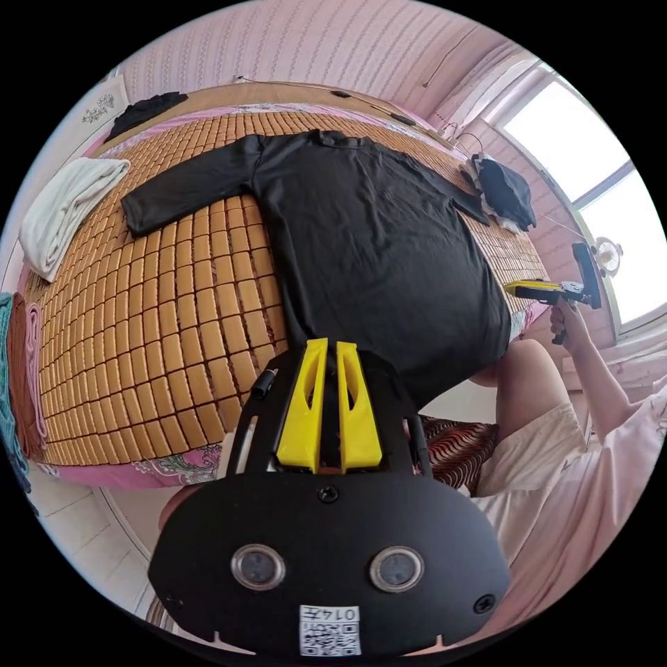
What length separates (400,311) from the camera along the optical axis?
277mm

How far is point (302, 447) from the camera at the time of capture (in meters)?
0.063

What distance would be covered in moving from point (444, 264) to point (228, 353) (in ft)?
1.279

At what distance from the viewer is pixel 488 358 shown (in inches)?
13.70

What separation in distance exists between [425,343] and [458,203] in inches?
18.89

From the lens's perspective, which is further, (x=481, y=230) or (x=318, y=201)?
(x=481, y=230)

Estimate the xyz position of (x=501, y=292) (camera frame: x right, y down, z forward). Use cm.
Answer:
(41.9, -12.3, 39.0)

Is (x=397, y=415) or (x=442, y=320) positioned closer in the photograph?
(x=397, y=415)

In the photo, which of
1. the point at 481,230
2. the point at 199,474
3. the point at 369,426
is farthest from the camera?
the point at 481,230

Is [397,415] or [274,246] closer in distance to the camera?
[397,415]

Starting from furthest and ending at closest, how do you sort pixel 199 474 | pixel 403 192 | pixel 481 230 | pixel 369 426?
1. pixel 481 230
2. pixel 403 192
3. pixel 199 474
4. pixel 369 426

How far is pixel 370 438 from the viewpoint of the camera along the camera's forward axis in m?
0.067

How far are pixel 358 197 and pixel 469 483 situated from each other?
22.93 inches

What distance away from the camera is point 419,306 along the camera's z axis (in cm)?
28.9

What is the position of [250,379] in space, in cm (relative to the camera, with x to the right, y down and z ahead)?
(-9.6, 4.4, 20.3)

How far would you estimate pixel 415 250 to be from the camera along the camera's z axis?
0.318 metres

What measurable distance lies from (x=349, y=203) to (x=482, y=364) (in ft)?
1.340

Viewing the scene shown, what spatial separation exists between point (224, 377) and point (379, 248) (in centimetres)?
28.6

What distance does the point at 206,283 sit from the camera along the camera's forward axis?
20.9 centimetres

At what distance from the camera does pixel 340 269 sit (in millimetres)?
262

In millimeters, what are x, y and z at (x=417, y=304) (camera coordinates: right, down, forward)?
(124, -55, 289)

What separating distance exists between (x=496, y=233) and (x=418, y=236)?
1.628ft

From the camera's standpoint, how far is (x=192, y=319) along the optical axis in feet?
0.640
